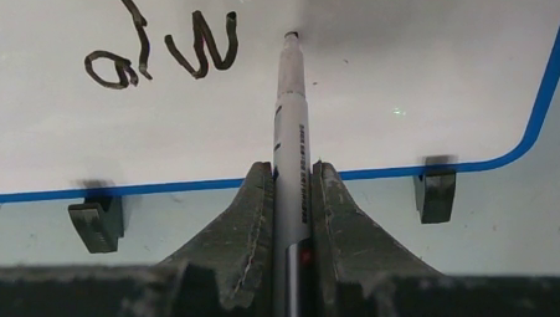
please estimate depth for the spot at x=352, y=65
Approx. 18.3 centimetres
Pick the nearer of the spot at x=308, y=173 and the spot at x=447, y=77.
The spot at x=308, y=173
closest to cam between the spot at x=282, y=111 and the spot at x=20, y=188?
The spot at x=282, y=111
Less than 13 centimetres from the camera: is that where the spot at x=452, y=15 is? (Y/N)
N
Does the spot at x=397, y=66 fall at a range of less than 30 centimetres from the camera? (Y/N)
Y
